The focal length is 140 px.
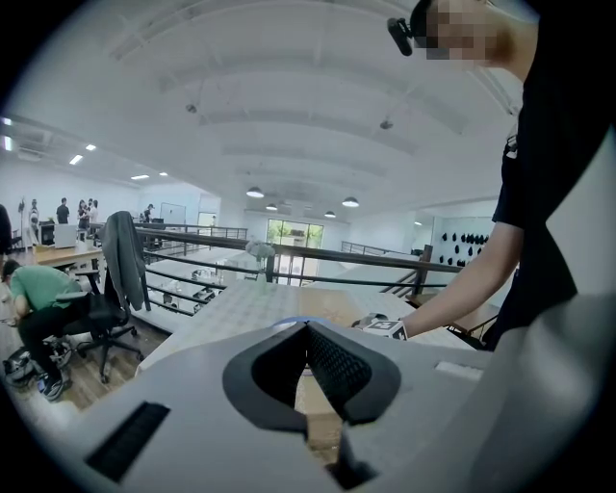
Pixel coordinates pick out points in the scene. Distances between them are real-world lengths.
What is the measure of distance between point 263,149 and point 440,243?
5.78m

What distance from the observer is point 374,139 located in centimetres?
259.8

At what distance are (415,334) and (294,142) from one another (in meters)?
4.09

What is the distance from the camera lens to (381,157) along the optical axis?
311.7 centimetres

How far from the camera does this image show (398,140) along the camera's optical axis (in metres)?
2.41

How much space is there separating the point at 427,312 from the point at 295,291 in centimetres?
74.9

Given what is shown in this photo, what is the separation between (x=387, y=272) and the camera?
2.60m

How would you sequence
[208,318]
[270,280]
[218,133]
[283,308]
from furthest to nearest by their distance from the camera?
[218,133] > [270,280] > [283,308] > [208,318]

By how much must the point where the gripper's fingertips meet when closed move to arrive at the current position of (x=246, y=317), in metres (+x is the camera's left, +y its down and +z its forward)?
(0.260, 0.238, 0.447)

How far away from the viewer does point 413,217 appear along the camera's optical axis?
11.789 feet

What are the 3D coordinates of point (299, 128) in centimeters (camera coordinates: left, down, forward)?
(15.3, -266.9, 270.5)

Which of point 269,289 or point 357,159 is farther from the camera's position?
point 357,159

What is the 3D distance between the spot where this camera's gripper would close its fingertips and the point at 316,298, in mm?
770

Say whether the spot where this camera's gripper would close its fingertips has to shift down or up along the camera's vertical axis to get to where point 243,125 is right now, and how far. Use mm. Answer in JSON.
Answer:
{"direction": "up", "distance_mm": 2830}

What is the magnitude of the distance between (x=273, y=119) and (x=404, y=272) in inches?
168.66

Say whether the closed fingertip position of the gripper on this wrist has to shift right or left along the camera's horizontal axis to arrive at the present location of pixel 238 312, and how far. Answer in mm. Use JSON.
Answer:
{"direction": "left", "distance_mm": 309}

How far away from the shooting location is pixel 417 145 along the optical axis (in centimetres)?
236.6

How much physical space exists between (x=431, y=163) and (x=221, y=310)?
421.0cm

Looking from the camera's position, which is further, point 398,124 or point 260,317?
point 398,124

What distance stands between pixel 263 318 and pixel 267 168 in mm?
4464

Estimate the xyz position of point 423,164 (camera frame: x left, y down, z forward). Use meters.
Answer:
(-2.730, -1.983, 2.605)

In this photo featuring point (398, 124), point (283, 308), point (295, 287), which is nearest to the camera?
point (283, 308)

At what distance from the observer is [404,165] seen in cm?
313.4

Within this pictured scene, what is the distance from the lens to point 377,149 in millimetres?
2904

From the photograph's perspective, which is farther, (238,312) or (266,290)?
(266,290)

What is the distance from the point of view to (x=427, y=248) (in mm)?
2545

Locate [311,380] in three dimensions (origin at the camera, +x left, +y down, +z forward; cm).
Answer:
(-1.2, 34.9, 30.5)
